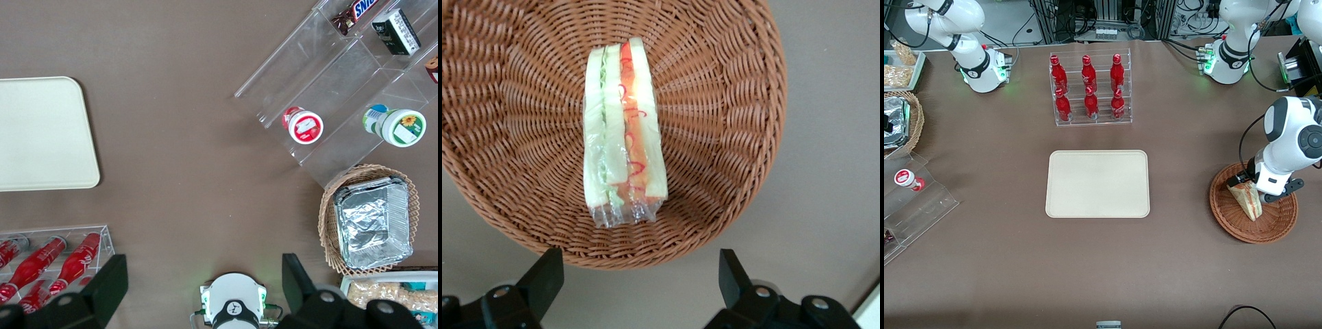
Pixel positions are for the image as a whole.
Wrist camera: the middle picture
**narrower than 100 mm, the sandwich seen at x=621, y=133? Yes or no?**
yes

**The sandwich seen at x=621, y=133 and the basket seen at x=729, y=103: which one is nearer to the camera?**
the sandwich

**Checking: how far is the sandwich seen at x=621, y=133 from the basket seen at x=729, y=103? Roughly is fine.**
124 mm

